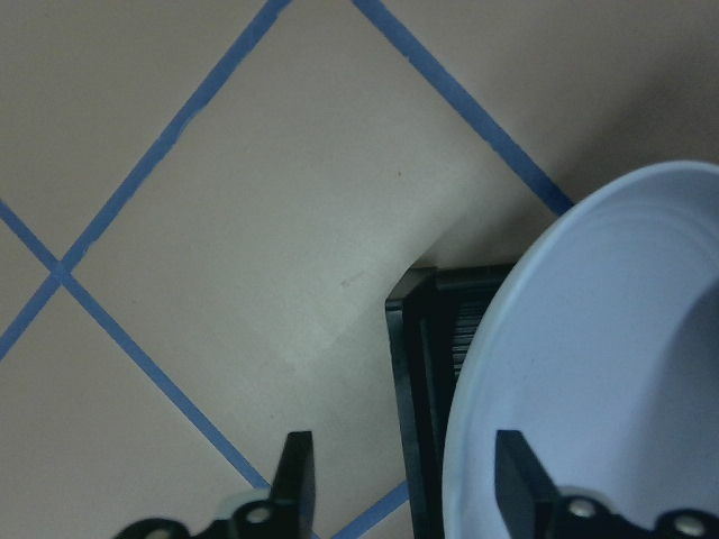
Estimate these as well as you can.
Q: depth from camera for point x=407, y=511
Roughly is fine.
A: Point x=407, y=511 sits about 30 cm away.
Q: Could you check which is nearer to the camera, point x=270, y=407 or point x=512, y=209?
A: Point x=512, y=209 is closer.
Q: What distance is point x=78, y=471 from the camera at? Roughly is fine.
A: 34 cm, roughly.
